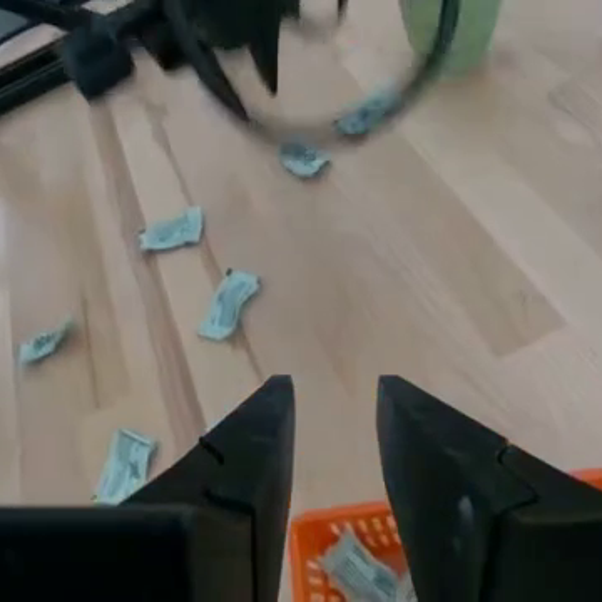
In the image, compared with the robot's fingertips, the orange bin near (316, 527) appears lower.
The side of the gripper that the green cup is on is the right.
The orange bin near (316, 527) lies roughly 7 inches from the fingertips.
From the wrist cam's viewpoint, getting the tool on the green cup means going up.
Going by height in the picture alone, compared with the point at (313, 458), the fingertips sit higher.
